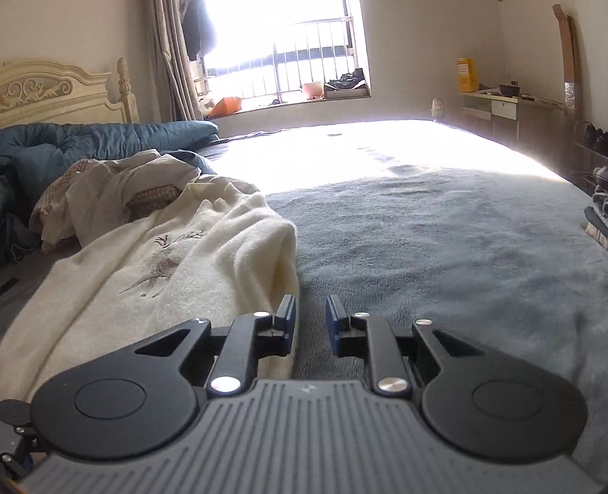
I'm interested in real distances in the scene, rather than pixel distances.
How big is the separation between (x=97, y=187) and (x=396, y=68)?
211.1 cm

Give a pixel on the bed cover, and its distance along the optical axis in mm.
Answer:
(437, 243), 313 mm

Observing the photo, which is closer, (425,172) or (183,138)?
(425,172)

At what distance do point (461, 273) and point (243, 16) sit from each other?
122.02 inches

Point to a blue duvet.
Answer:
(95, 140)

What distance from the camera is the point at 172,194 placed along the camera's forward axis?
23.34 inches

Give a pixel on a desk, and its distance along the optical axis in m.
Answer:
[505,106], 1.249 m

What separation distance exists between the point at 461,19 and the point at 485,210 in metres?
2.240

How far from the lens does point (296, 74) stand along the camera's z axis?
2.601 m

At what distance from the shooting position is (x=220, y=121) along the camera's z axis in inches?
87.05

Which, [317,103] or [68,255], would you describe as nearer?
[68,255]

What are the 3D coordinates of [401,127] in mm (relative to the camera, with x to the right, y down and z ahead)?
(390, -446, 1083)

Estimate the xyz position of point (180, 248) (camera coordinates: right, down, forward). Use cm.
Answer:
(-18.2, 2.1, 37.7)

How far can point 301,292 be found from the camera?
28.0cm

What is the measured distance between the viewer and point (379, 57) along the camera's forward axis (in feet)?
6.004

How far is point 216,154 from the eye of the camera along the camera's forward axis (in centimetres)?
115.4

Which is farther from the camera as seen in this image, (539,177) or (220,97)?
(220,97)

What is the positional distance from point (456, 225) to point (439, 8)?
2.281m

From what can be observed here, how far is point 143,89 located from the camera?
1.849 m

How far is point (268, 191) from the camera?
23.00 inches
